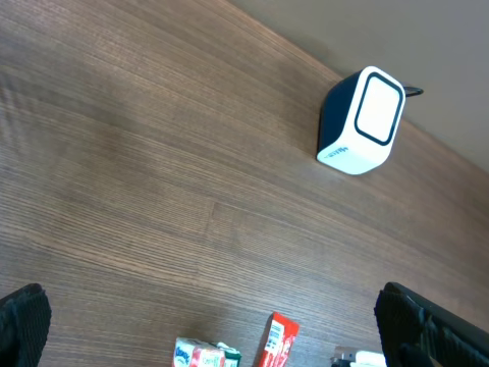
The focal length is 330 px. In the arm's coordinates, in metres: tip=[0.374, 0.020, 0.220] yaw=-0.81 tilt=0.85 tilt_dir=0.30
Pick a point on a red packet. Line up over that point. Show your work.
Red packet: pixel (282, 331)
Going straight down, the gripper lands at: (95, 285)
Gap right in the image ≈ 0.206 m
Gap up in the image ≈ -0.049 m
Image right, in the arm's axes = (cos(yaw), sin(yaw)) = (cos(-0.81), sin(-0.81)) = (0.689, -0.724)
Image up, in the arm's axes = (-sin(yaw), cos(yaw)) = (0.724, 0.689)
Move = gap right · image right + gap up · image up = 0.206 · (0.689, -0.724) + (-0.049) · (0.724, 0.689) = (0.106, -0.183) m
Target = tip + move = (0.374, 0.020) + (0.106, -0.183) = (0.480, -0.163) m
Length of the move = √(0.106² + (-0.183)²) = 0.211 m
Lined up before moving (within 0.02 m)? 0.211 ≥ 0.02, so no
